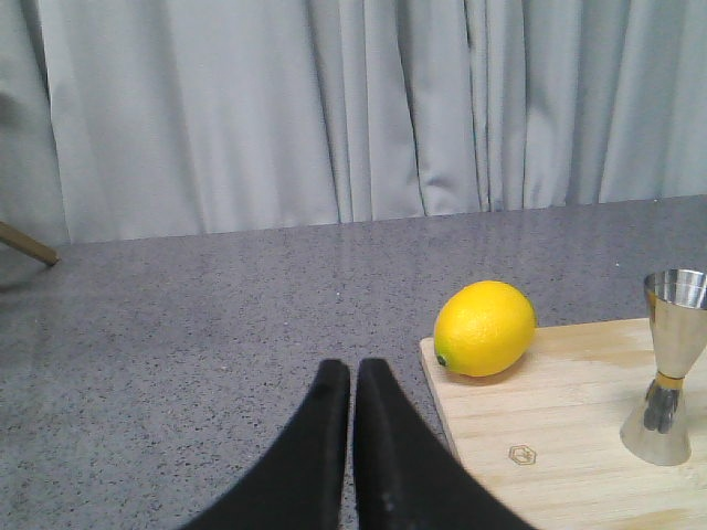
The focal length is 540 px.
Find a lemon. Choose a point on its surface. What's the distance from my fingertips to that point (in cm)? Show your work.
Where the fingertips would meet: at (352, 397), depth ≈ 11.6 cm
Lemon: at (484, 326), depth ≈ 39.8 cm
Ahead = object depth - fingertip depth = 39.8 - 11.6 = 28.2 cm
Right of the fingertips ≈ 9.5 cm
Down from the fingertips ≈ 2.8 cm
Total distance = √(ahead² + right² + down²) = √(28.2² + 9.5² + 2.8²) = 29.9 cm
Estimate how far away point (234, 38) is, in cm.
66.5
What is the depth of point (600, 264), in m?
0.623
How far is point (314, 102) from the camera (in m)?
0.703
